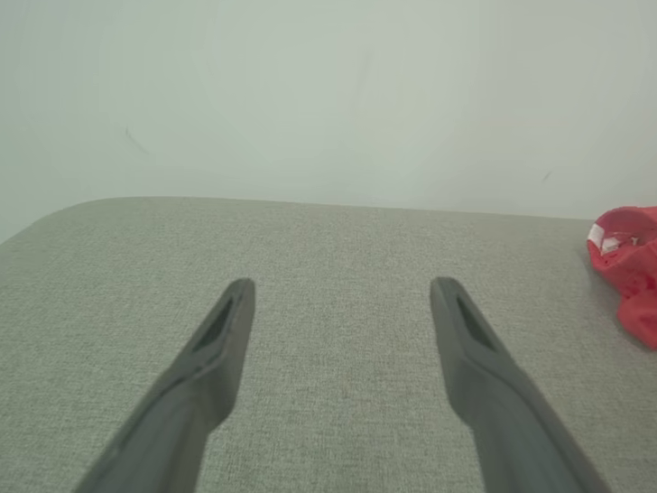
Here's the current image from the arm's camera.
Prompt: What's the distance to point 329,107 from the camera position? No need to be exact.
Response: 61 cm

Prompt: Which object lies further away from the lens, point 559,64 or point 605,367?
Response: point 559,64

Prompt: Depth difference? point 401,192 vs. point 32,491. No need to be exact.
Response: 46 cm

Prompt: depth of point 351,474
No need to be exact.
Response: 20 cm

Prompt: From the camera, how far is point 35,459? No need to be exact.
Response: 20 cm

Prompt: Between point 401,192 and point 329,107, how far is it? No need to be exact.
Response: 16 cm

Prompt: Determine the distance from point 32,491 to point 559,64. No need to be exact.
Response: 67 cm

